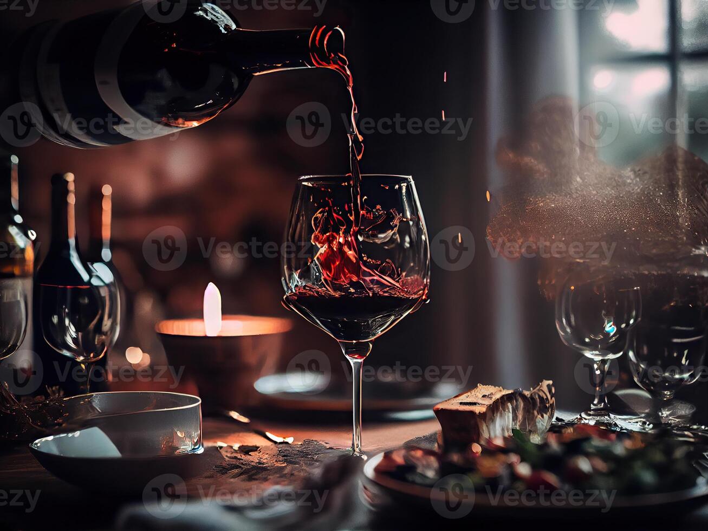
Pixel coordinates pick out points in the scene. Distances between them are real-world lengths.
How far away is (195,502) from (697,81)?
36.8 inches

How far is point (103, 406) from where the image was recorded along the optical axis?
597mm

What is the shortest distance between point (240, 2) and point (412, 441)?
1.33 m

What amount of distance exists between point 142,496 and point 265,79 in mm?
1451

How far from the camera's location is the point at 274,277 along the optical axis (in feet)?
6.10

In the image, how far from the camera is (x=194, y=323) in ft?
2.87

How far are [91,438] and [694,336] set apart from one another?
2.09 feet

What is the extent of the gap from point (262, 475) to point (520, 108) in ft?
3.25

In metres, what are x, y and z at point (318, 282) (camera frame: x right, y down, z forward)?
(-0.03, 0.01, 0.63)

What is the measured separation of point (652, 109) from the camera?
1107mm

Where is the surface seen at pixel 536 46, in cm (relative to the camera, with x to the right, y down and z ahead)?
(35, -42, 135)

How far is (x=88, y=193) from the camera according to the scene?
138 cm

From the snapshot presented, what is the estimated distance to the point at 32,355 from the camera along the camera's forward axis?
100 cm

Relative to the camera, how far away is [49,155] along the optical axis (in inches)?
46.7

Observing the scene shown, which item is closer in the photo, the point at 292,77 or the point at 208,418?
the point at 208,418

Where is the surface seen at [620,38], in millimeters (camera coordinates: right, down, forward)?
(447, -380, 1183)

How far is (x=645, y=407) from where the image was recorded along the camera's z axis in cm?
79

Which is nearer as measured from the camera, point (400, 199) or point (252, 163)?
point (400, 199)

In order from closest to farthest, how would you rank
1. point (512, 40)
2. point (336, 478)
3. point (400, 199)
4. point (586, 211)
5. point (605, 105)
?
point (336, 478) < point (400, 199) < point (586, 211) < point (605, 105) < point (512, 40)

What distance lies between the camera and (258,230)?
72.3 inches

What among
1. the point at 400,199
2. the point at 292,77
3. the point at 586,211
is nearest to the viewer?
the point at 400,199
